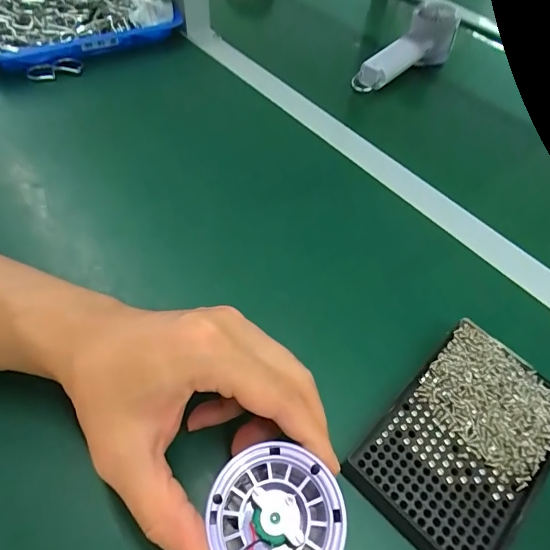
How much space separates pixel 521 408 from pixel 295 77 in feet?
1.968

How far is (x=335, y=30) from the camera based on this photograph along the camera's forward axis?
851 millimetres

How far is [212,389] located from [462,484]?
16.2 centimetres

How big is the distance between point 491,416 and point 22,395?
290mm

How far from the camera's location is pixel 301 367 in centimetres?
22.2

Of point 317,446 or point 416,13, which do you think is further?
point 416,13

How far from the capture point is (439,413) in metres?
0.262

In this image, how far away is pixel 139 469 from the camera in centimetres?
17.6

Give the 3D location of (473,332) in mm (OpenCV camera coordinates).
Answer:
(139, 40, 290)

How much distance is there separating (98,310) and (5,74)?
0.445m

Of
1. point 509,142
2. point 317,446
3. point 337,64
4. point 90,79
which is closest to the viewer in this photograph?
point 317,446

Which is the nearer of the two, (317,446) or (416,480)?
(317,446)

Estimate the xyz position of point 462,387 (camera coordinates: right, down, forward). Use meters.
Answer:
(0.121, 0.073, 0.268)

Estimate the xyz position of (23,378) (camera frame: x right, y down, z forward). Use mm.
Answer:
(-153, 63, 252)

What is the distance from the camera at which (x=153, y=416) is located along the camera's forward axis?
184mm

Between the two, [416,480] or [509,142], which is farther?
[509,142]

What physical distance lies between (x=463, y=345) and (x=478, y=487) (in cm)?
8.8

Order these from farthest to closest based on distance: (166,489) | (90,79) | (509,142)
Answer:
(509,142) > (90,79) > (166,489)

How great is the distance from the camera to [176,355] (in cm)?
18.0

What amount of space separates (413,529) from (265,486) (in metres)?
0.092

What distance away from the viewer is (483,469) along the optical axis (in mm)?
246

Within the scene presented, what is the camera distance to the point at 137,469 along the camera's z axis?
6.93 inches

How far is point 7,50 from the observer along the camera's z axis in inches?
19.23
